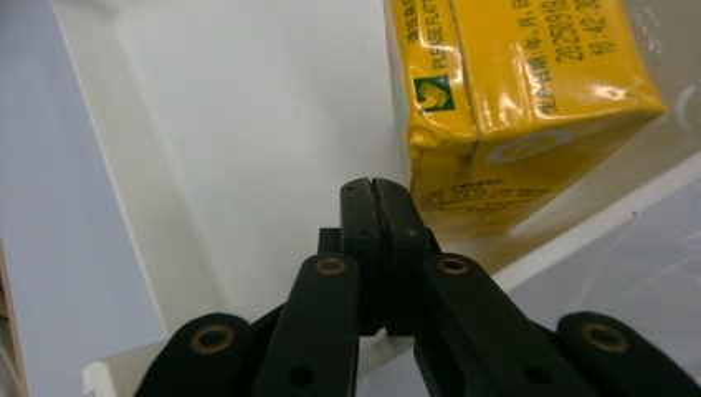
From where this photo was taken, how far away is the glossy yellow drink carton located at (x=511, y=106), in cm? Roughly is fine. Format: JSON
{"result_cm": 8}
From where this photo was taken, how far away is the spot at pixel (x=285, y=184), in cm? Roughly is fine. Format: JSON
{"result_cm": 18}
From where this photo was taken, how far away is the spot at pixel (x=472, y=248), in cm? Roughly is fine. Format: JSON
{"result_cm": 15}
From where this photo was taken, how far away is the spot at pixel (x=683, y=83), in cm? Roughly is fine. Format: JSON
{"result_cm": 15}
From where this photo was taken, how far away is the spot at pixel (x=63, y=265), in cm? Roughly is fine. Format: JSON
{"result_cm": 20}
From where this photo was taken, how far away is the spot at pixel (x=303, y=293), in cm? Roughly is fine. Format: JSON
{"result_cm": 7}
